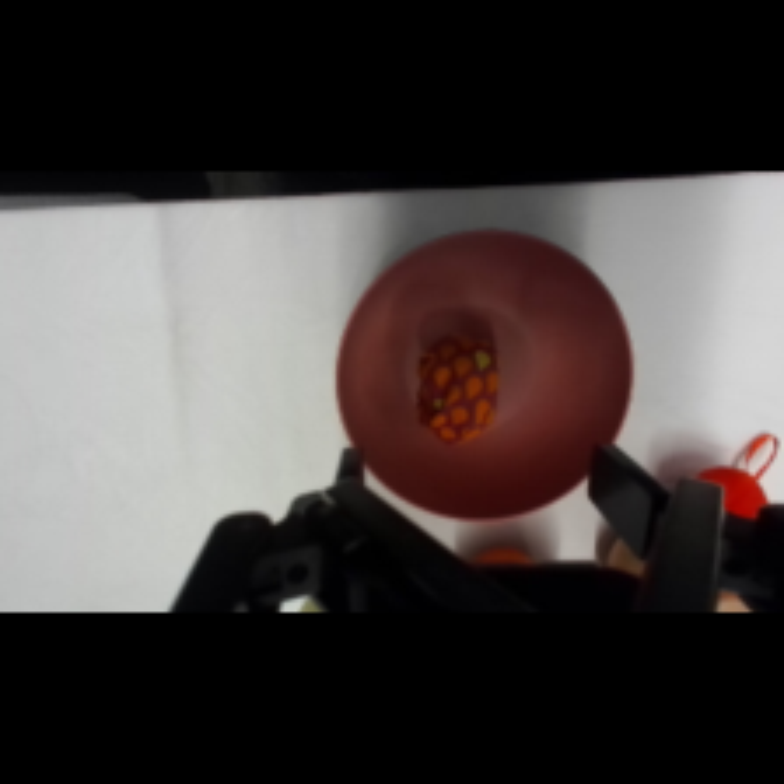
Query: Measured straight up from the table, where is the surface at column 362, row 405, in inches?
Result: It's 1.5 inches up.
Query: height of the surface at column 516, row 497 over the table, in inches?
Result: Its height is 1.9 inches.
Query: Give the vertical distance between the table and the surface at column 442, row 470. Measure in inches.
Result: Its height is 1.1 inches.
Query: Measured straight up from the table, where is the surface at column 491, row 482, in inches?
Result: Its height is 1.3 inches.
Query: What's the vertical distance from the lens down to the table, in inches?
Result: It's 12.2 inches up.
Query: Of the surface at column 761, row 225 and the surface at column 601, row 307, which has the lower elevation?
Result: It's the surface at column 761, row 225.
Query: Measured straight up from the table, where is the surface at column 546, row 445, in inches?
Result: It's 1.0 inches up.
